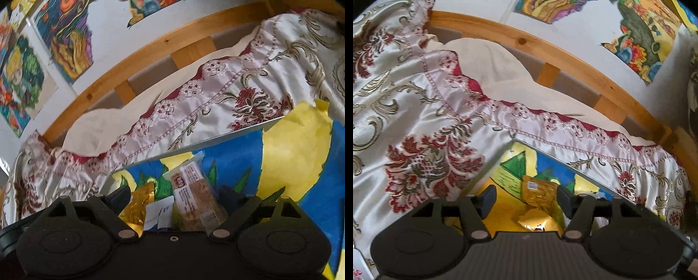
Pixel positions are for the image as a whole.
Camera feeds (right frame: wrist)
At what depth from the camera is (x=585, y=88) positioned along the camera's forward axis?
41.3 centimetres

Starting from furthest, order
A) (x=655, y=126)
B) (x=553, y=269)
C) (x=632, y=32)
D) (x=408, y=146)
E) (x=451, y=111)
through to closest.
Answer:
(x=655, y=126)
(x=632, y=32)
(x=451, y=111)
(x=408, y=146)
(x=553, y=269)

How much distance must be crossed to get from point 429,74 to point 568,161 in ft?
1.102

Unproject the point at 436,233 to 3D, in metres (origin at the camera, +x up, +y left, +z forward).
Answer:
(-0.036, 0.038, 0.053)

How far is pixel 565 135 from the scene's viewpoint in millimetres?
343

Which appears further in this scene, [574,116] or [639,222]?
[574,116]

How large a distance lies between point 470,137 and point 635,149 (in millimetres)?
443

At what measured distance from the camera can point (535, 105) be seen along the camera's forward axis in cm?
35.9

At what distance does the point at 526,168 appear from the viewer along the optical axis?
25.0 centimetres

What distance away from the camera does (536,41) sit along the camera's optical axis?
35.3 cm

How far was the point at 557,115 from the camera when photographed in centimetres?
35.3

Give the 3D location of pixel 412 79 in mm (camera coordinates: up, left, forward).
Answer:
(132, 216, 222)

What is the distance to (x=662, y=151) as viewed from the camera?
351mm

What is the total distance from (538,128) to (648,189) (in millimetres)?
310

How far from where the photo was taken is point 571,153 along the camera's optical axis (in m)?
0.332

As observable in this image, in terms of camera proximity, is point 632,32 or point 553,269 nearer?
point 553,269

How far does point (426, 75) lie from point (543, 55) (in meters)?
0.294
